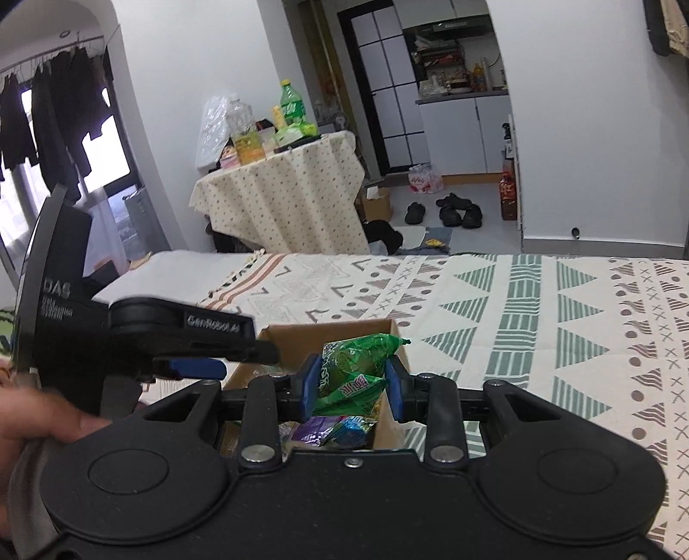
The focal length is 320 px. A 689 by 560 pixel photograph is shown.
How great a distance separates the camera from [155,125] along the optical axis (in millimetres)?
1332

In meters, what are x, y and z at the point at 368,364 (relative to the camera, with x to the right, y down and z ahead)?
(0.006, 0.034, 0.131)

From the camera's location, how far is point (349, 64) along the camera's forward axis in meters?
2.807

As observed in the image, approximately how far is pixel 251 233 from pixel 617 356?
99.1 cm

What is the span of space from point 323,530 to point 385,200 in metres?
2.172

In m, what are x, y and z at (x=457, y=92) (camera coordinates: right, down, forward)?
(0.861, -1.581, 2.226)

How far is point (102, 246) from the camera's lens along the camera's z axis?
209.5cm

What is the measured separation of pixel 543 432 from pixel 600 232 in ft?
5.235

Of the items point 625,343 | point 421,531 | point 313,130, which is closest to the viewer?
point 421,531

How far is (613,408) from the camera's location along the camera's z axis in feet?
0.751

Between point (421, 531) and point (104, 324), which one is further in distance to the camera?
point (104, 324)

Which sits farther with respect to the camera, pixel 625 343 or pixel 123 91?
pixel 123 91

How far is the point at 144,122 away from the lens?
1276 mm

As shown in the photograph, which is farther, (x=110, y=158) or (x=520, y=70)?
(x=110, y=158)

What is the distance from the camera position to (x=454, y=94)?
2.226 metres

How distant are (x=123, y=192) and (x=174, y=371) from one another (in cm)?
295.8

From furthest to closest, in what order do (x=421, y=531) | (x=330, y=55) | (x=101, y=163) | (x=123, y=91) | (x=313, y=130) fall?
(x=330, y=55) → (x=101, y=163) → (x=123, y=91) → (x=313, y=130) → (x=421, y=531)

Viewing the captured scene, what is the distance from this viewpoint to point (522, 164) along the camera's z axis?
1.219 m

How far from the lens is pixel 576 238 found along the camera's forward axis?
4.017ft

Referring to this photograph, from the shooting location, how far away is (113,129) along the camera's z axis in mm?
1982

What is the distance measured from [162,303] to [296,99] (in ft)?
3.485

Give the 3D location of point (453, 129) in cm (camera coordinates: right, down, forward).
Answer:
(82.4, -126.4, 233.1)

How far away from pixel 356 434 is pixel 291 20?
3.610 m
